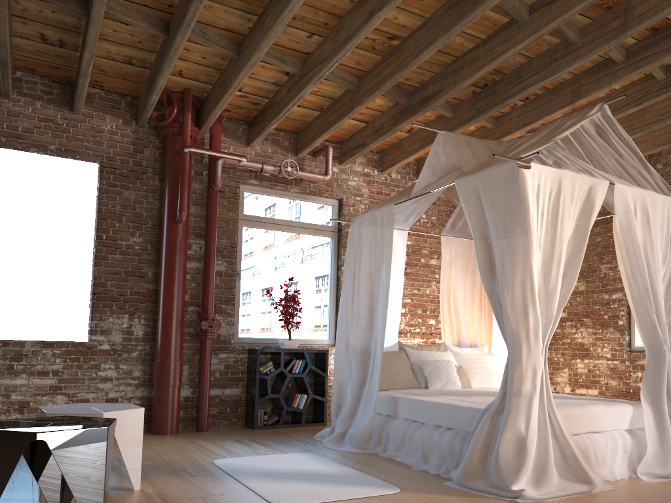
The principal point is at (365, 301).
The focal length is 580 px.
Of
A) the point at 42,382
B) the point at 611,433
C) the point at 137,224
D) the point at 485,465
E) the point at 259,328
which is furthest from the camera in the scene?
the point at 259,328

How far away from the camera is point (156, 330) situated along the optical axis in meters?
5.87

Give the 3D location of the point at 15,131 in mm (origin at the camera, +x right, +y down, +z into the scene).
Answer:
(-3231, -1573, 5342)

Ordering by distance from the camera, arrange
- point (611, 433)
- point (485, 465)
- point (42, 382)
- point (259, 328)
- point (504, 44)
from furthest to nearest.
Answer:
1. point (259, 328)
2. point (42, 382)
3. point (504, 44)
4. point (611, 433)
5. point (485, 465)

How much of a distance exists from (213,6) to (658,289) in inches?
158

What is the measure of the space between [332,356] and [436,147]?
299 cm

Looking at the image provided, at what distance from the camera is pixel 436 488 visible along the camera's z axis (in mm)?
3640

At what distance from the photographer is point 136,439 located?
3463mm

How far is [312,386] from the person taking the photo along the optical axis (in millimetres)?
6712

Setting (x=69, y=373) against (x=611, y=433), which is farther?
(x=69, y=373)

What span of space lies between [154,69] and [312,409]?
3874 mm

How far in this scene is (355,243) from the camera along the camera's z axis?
5378 millimetres

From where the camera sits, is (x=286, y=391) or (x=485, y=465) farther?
(x=286, y=391)

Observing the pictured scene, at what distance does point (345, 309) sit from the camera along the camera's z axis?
17.8 ft

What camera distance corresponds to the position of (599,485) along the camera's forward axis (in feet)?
12.4

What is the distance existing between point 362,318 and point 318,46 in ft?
7.83

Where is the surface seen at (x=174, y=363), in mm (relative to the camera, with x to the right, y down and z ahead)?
(-1845, 601, 5632)

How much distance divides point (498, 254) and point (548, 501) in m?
1.56

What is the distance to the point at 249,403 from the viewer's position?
6174 mm

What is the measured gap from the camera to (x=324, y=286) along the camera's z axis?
696cm

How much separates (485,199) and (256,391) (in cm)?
330

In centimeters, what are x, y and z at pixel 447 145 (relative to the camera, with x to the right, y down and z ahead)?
(69, -131, 484)
